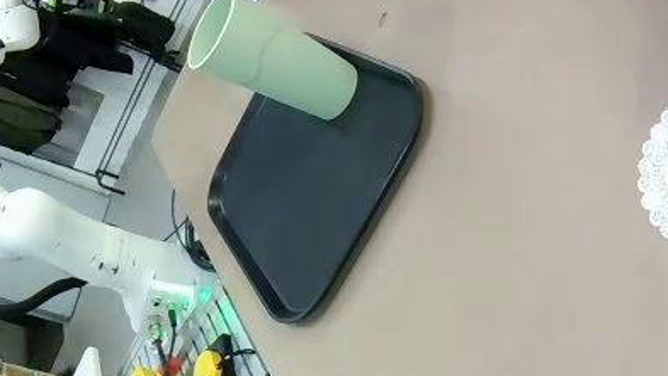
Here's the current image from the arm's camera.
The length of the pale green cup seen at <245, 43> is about 0.171 meters.
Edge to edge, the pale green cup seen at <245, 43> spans 0.073 meters.
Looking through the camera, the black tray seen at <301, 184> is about 0.649 meters away.
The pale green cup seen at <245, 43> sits 0.542 meters from the camera.
